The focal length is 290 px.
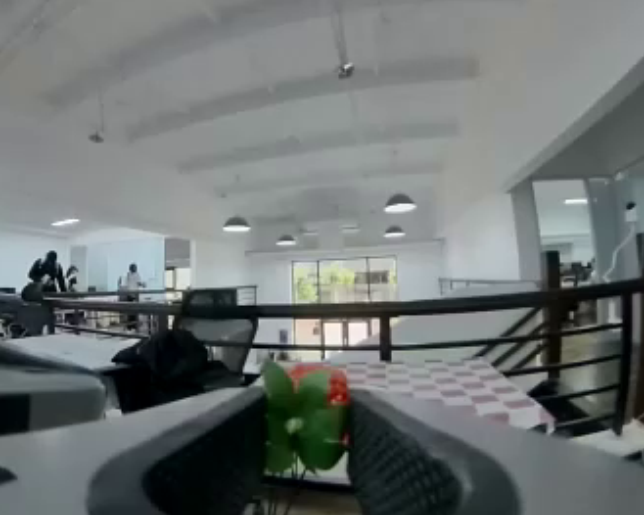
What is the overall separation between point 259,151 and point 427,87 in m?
2.994

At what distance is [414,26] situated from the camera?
2.561 metres

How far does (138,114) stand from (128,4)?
6.683ft

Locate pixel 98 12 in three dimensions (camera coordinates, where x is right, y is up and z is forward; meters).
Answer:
(-2.073, 2.259, 1.805)

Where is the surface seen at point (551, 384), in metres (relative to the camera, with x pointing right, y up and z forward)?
(2.161, -1.224, 2.308)

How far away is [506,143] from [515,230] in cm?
115.3

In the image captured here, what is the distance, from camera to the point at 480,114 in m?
3.650

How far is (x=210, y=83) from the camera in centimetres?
326.7

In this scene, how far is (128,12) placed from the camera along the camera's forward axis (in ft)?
6.305

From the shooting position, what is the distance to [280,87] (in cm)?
360.6

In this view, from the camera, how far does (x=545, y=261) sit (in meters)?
2.484

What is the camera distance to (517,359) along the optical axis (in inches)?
99.83

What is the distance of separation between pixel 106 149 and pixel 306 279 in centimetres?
505.7

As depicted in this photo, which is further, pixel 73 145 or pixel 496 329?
pixel 73 145

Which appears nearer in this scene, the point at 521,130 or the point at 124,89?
the point at 521,130

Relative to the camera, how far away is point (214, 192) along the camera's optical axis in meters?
6.404

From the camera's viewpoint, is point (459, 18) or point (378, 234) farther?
point (378, 234)

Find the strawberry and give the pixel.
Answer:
[308, 418]
